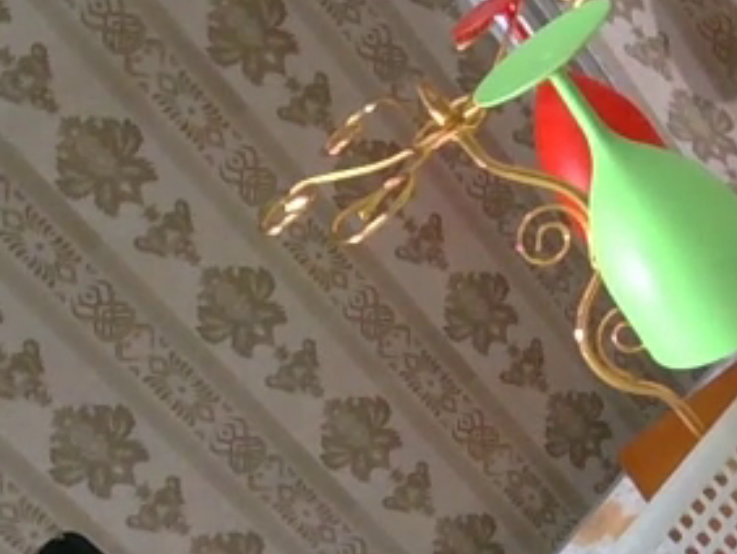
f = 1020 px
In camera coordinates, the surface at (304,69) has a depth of 30.5 inches.
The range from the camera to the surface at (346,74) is 31.0 inches.
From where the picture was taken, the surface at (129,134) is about 28.7 inches away.
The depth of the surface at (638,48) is 30.9 inches.
